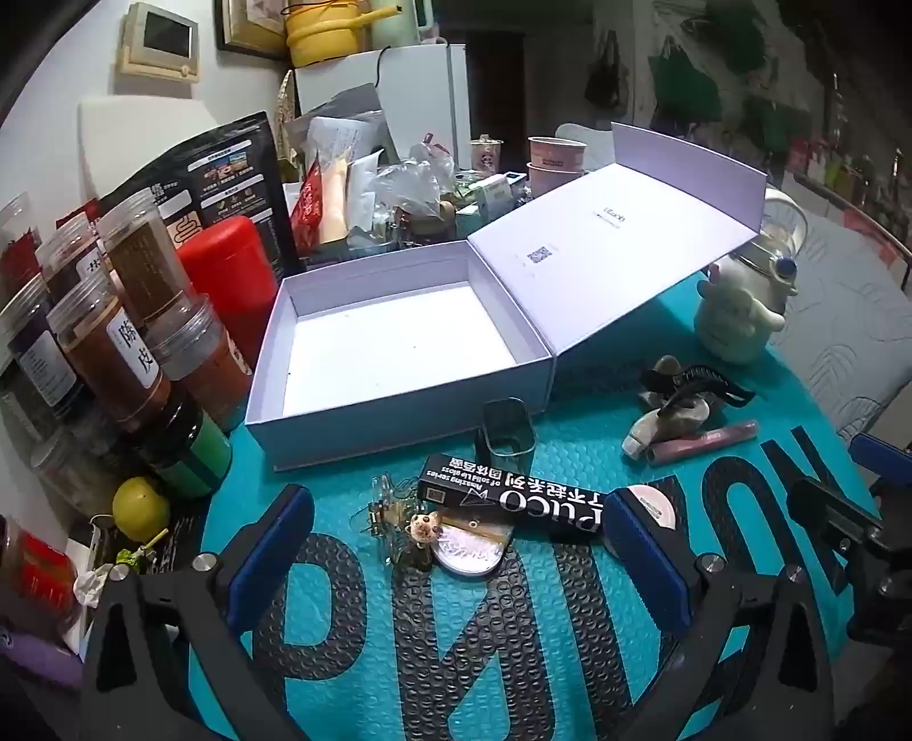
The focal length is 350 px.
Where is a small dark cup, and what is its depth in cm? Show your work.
Position in the image: (505, 428)
Edge pixels: (500, 469), (514, 398)
Apparent span = √((514 − 500)² + (469 − 398)²) = 72 px
Physical span ≈ 4.8 cm
Depth = focal length × physical span ÷ apparent span = 350 × 4.8 ÷ 72 = 23.3 cm
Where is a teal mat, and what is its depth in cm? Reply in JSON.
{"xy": [468, 656], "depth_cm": 15.4}
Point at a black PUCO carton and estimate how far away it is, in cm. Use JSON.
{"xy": [513, 496], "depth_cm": 19.4}
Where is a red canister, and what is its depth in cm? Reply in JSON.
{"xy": [228, 280], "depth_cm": 27.2}
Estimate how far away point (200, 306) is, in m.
0.235
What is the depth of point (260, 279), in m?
0.305
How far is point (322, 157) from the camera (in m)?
0.496
